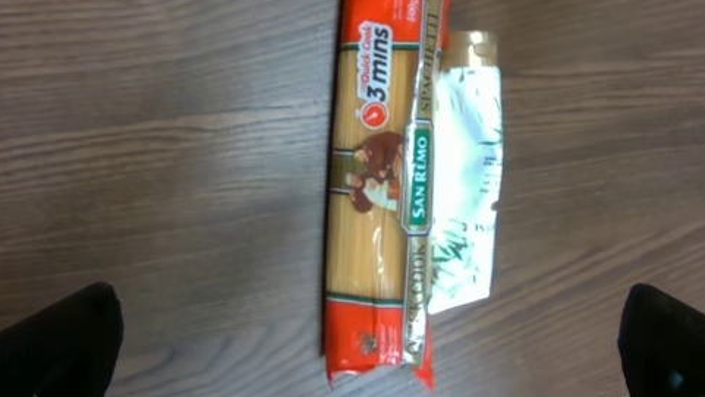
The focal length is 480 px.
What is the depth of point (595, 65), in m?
0.42
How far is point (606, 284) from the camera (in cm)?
42.6
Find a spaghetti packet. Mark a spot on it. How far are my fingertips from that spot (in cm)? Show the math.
Where the fingertips would meet: at (357, 310), depth: about 9.5 cm
Spaghetti packet: at (378, 274), depth: about 33.6 cm
Forward = object depth - fingertip depth = 33.6 - 9.5 = 24.1 cm
Right of the fingertips: about 1.2 cm
Down from the fingertips: about 6.0 cm
Straight-line distance = sqrt(forward^2 + right^2 + down^2) = sqrt(24.1^2 + 1.2^2 + 6.0^2) = 24.9 cm
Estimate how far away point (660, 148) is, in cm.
44.0
